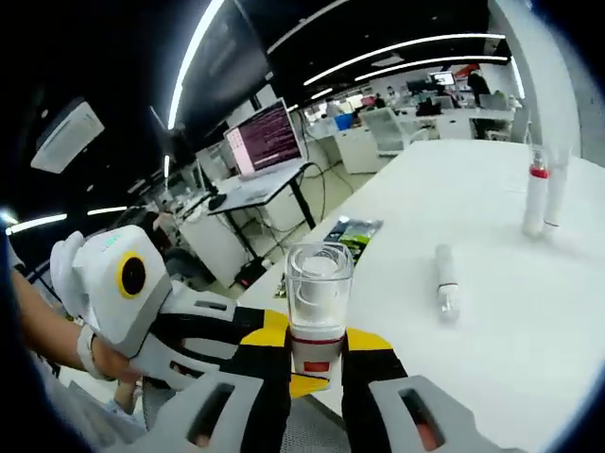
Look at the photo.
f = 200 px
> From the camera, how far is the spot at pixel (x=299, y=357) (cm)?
I'd estimate 9.4 cm.
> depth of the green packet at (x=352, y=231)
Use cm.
About 43.8 cm from the camera.
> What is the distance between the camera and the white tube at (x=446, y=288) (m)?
0.208 m.
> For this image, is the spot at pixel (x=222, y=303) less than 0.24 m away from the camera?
yes
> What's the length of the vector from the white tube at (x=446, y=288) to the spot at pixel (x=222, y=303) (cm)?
~24.8 cm
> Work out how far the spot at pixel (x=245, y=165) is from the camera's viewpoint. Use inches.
It's roughly 29.9 in from the lens.
